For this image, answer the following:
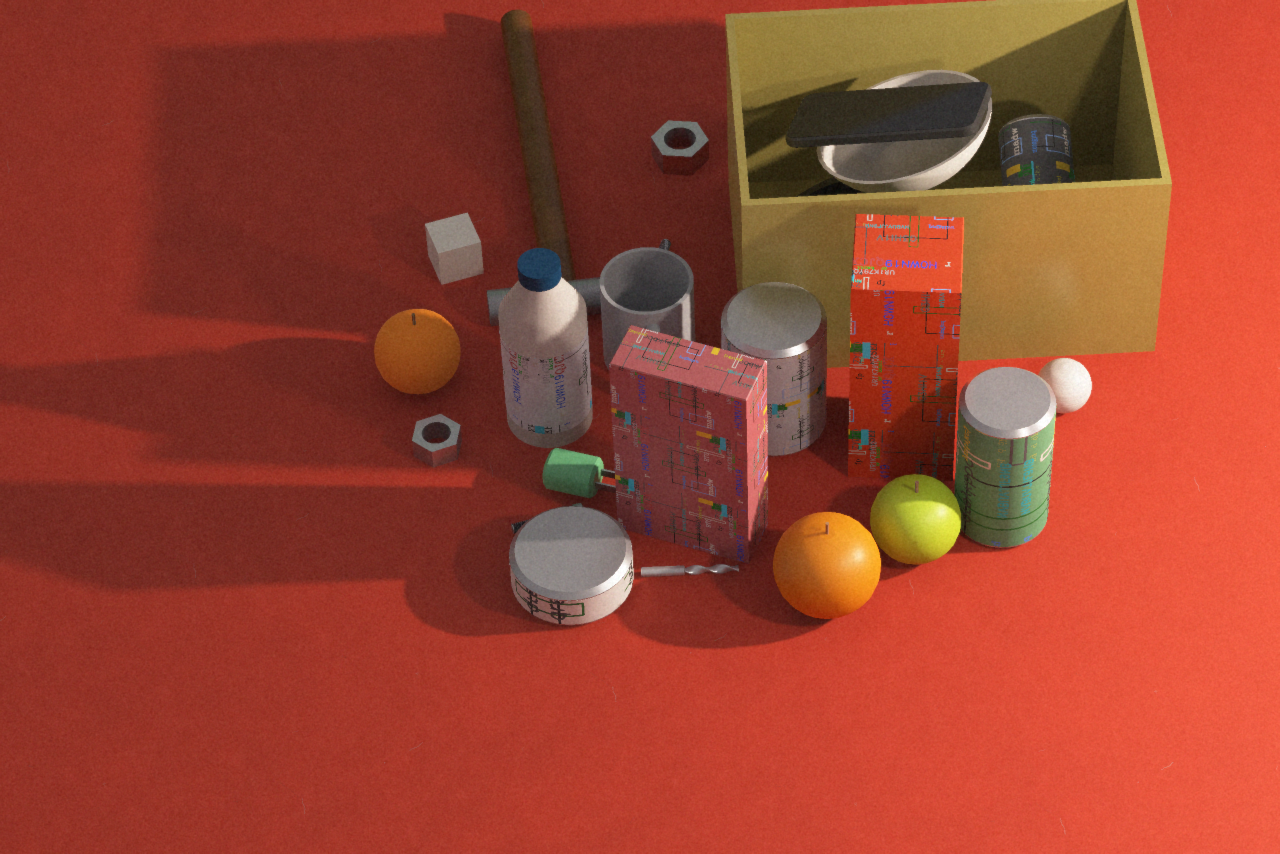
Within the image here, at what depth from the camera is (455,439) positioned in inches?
105.34

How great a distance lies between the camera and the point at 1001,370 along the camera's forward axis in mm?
2561

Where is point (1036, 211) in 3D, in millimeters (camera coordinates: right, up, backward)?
(277, 151, -2624)

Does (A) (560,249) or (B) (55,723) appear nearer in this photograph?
(B) (55,723)

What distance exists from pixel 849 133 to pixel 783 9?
0.341m

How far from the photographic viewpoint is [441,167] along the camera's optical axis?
9.475 ft

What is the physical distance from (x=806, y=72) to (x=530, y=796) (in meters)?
0.620

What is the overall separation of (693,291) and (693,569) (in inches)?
8.52

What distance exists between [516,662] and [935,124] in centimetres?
48.8

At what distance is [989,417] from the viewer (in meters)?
2.533

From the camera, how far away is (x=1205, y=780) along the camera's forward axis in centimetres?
247.5

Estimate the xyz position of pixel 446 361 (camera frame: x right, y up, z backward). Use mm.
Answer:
(-139, 47, -2698)

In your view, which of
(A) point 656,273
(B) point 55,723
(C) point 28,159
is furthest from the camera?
(C) point 28,159

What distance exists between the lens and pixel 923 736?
8.223 ft

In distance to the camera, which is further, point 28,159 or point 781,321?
point 28,159

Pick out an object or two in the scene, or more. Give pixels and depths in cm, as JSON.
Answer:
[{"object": "mug", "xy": [646, 296], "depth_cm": 274.9}, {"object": "box", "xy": [904, 345], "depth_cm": 255.7}]

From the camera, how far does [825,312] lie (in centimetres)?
262.5

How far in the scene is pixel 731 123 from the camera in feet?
8.956
